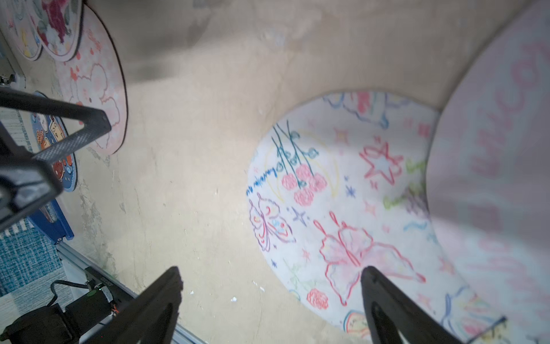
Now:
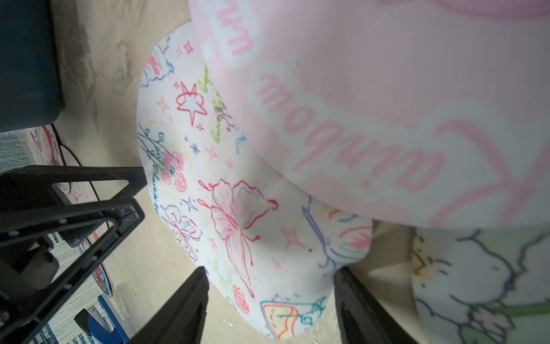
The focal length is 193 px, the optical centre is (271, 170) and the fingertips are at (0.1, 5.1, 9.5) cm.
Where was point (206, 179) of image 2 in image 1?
[343, 217]
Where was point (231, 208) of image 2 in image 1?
[360, 252]
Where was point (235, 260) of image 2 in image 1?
[334, 279]
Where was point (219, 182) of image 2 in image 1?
[359, 229]
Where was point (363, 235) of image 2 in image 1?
[478, 327]
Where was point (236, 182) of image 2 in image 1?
[384, 243]
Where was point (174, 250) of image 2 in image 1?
[238, 228]
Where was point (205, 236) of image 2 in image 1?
[297, 245]
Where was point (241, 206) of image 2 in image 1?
[378, 259]
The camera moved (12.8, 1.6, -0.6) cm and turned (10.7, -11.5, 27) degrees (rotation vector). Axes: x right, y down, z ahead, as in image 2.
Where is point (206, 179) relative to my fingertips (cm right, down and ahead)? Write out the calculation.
Same point in image 1: (343, 217)
Lens distortion: small
Without the rotation = (343, 217) rotated by (-10.7, 11.5, -27) degrees = (421, 209)
Disparity in x = 421 − 206 = 215 px
Pixels from centre = 421 − 271 = 150 px
Depth = (focal length × move right − pixels from centre × move ahead) / disparity = (193 × 12.8 − 150 × (-0.6)) / 215 = (2470.4 − (-90)) / 215 = 2560.4 / 215 = 11.9 cm
Right of the camera = (x − centre x) × depth / focal length = (206 − 271) × 11.9 / 193 = -4.0 cm
Down from the camera = (y − centre y) × depth / focal length = (179 − 170) × 11.9 / 193 = 0.6 cm
Offset = (right, down, depth) − fingertips = (-4.0, 0.6, 11.9) − (0.1, 5.1, 9.5) = (-4.1, -4.5, 2.4) cm
Is that point where the fingertips would close? no
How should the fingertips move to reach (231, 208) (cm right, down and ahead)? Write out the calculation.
Same point in image 1: (360, 252)
Lens distortion: small
Without the rotation = (360, 252) rotated by (-10.7, 11.5, -27) degrees = (468, 239)
Disparity in x = 468 − 231 = 237 px
Pixels from centre = 468 − 271 = 197 px
Depth = (focal length × move right − pixels from centre × move ahead) / disparity = (193 × 12.8 − 197 × (-0.6)) / 237 = (2470.4 − (-118.2)) / 237 = 2588.6 / 237 = 10.9 cm
Right of the camera ≈ -2.3 cm
Down from the camera ≈ 2.0 cm
Offset = (right, down, depth) − fingertips = (-2.3, 2.0, 10.9) − (0.1, 5.1, 9.5) = (-2.4, -3.1, 1.4) cm
Is that point where the fingertips would close? no
